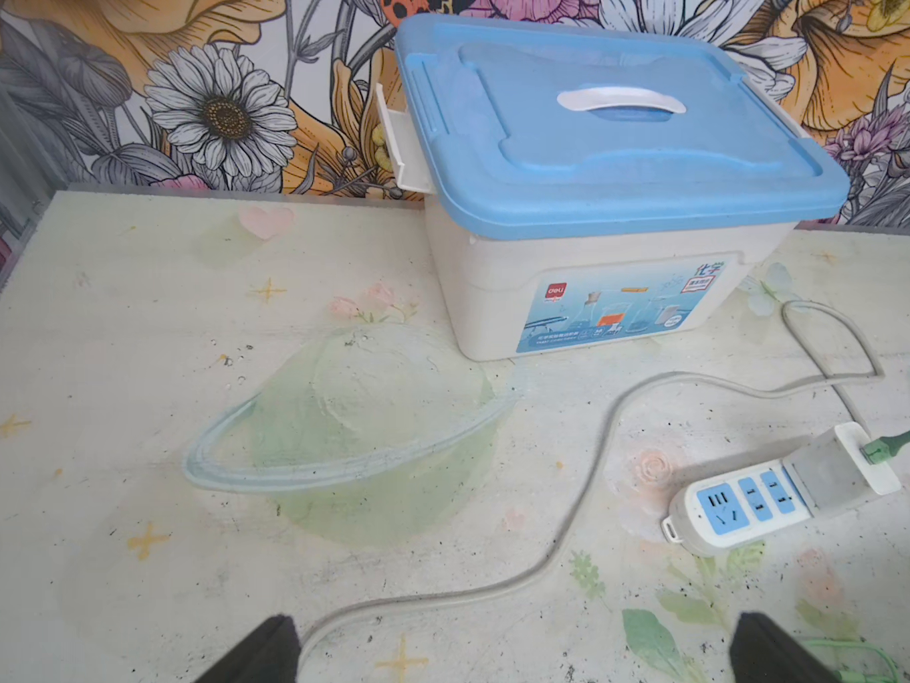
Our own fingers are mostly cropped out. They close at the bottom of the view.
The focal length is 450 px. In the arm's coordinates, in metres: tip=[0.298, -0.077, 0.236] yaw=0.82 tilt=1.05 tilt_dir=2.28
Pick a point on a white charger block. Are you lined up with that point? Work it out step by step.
White charger block: pixel (844, 465)
Where the gripper would land if lowered vertically: (456, 680)
Offset right in the image ≈ 0.283 m
Offset up in the image ≈ 0.130 m
Image right, in the arm's axes = (cos(yaw), sin(yaw)) = (cos(0.82), sin(0.82)) = (0.682, 0.731)
Image up, in the arm's axes = (-sin(yaw), cos(yaw)) = (-0.731, 0.682)
Move = offset right * image right + offset up * image up = 0.283 * (0.682, 0.731) + 0.130 * (-0.731, 0.682) = (0.098, 0.296) m
Target = tip + move = (0.298, -0.077) + (0.098, 0.296) = (0.396, 0.219) m
Distance to move = sqrt(0.098^2 + 0.296^2) = 0.312 m
Lined up (within 0.02 m)? 0.312 >= 0.02, so no
